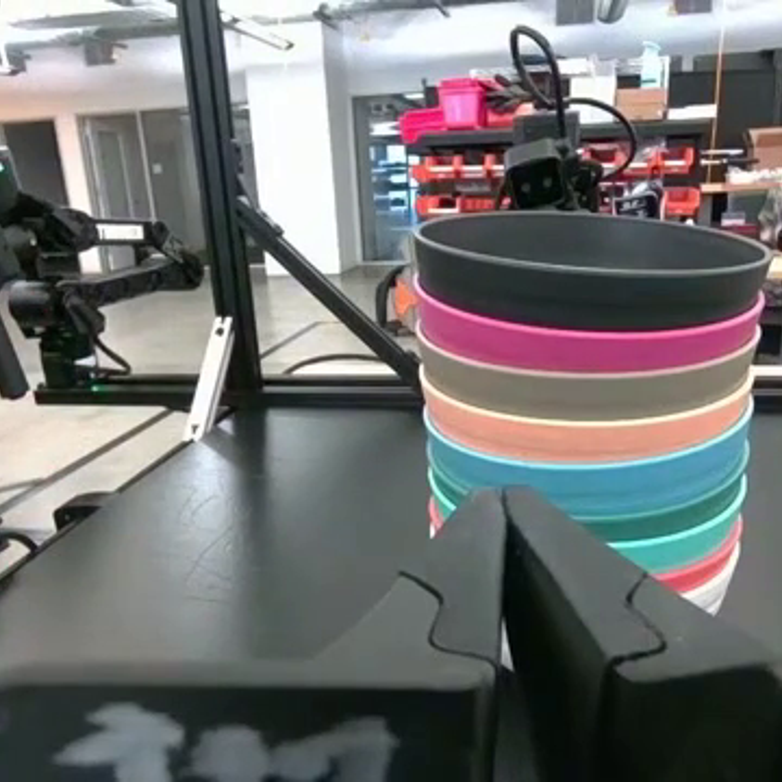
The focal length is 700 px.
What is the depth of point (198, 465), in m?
0.68
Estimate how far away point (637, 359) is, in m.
0.26
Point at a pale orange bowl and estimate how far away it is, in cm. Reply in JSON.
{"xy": [496, 433], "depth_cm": 28.4}
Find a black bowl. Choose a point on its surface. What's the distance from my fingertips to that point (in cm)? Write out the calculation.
Where the fingertips would meet: at (496, 515), depth ≈ 10.9 cm
Black bowl: at (563, 270), depth ≈ 24.8 cm
Ahead = object depth − fingertip depth = 24.8 − 10.9 = 13.9 cm
Right of the fingertips ≈ 3.7 cm
Down from the fingertips ≈ -6.3 cm
Straight-line distance = √(ahead² + right² + down²) = √(13.9² + 3.7² + (-6.3)²) = 15.7 cm
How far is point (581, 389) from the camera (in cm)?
26.6
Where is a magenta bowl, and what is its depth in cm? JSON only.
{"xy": [492, 339], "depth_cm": 27.1}
